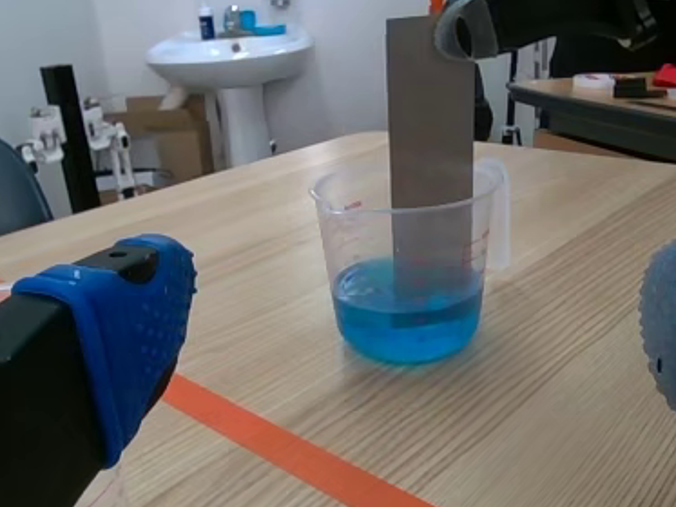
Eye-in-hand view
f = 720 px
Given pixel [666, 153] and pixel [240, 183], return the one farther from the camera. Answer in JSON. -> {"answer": "pixel [666, 153]"}
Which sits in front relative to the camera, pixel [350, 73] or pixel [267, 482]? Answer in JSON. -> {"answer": "pixel [267, 482]"}
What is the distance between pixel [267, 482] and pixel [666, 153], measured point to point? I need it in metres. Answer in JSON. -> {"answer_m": 0.815}
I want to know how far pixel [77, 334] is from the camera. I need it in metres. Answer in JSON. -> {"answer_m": 0.095}
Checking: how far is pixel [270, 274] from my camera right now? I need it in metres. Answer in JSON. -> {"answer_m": 0.490}
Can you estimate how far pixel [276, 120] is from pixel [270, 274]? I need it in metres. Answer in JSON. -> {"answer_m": 2.375}
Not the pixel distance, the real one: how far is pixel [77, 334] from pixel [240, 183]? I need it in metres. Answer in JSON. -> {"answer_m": 0.644}
